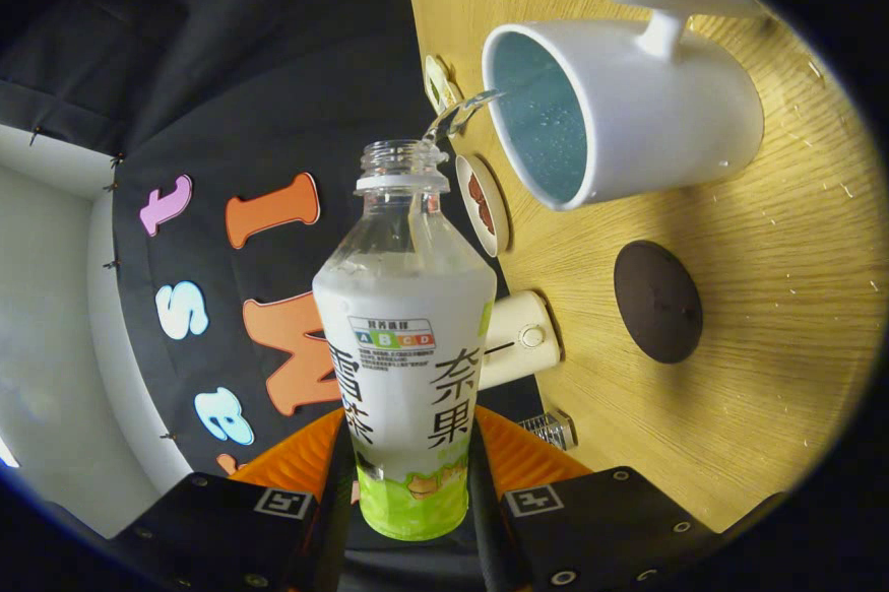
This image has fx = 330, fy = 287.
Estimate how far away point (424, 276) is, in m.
0.08
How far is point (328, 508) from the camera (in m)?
0.07
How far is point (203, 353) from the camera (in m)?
0.79
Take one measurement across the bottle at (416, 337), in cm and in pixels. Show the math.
True size ≈ 4.8 cm
Edges: (332, 357), (487, 322)
Size in the image = √((487 - 332)² + (357 - 322)²) = 159 px
